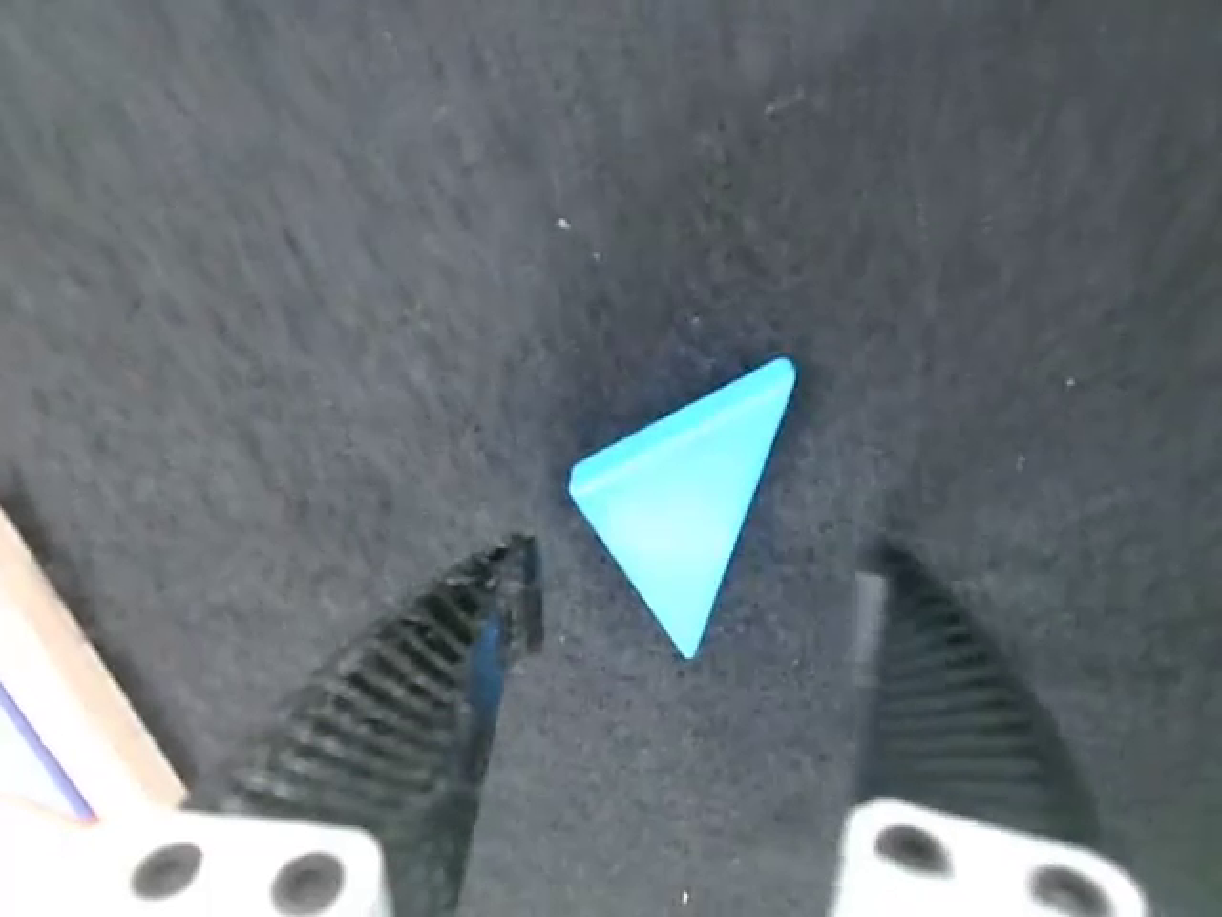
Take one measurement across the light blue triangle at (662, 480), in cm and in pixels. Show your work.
True span ≈ 2.3 cm
Opposite edges: (593, 455), (747, 512)
Span in the image = √((747 - 593)² + (512 - 455)²) = 164 px
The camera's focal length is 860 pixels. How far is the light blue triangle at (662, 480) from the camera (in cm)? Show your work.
Distance from the camera = focal length × true span / span in the image = 860 × 2.3 / 164 = 12.1 cm
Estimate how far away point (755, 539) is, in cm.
12.9
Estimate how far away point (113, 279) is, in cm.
11.7
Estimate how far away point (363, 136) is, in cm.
10.7
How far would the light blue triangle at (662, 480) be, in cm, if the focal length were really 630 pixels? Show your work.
Distance from the camera = focal length × true span / span in the image = 630 × 2.3 / 164 = 8.8 cm
